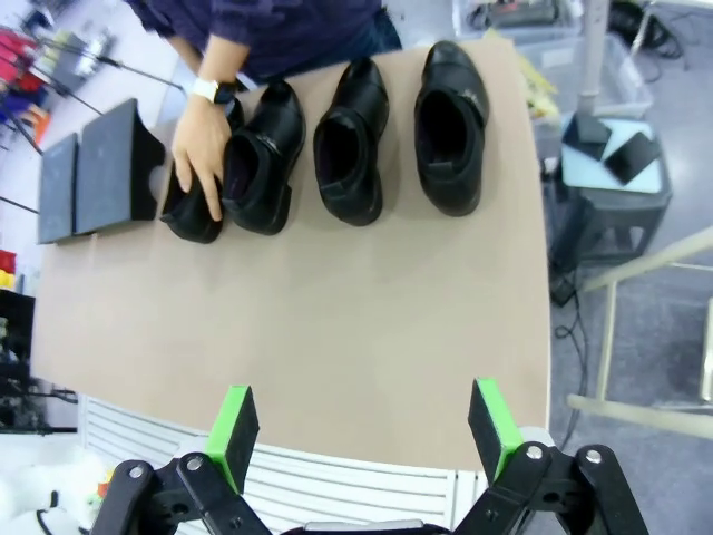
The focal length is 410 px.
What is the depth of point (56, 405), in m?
2.214
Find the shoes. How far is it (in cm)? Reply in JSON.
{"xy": [351, 148], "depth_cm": 50.3}
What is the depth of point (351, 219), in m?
0.503
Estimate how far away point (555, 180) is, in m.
0.985
